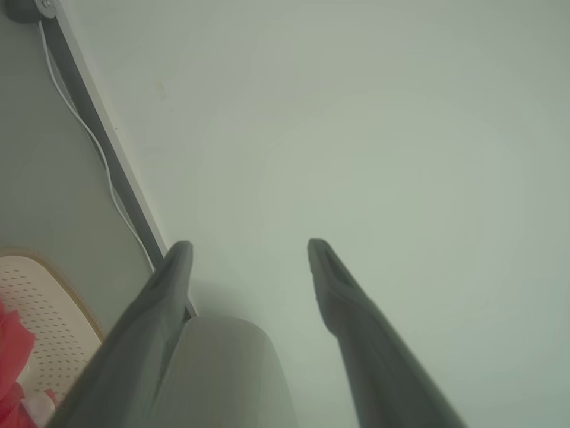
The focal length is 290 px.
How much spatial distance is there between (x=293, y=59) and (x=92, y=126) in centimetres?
48.1

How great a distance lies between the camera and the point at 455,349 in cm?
89.7

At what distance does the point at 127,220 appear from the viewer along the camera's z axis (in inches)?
29.36

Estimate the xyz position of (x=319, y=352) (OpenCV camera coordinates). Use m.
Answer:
(0.118, 0.470, 0.977)

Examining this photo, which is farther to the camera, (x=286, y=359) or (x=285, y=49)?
(x=286, y=359)

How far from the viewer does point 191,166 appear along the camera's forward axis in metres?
0.683

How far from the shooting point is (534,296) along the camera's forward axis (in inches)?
30.66

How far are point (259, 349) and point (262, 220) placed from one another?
31.9 cm

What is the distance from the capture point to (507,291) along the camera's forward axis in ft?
2.583

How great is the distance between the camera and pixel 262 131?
2.075 ft

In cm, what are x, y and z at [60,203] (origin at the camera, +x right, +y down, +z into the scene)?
(-45.5, -2.3, 54.2)

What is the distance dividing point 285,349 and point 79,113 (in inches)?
36.33

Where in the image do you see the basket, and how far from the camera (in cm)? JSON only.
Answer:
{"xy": [47, 310], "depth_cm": 37.8}

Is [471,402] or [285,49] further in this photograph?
[471,402]

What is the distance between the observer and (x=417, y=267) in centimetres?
77.3

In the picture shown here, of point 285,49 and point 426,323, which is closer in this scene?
point 285,49

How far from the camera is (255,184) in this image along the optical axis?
2.277 ft

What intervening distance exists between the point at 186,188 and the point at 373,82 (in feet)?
1.561
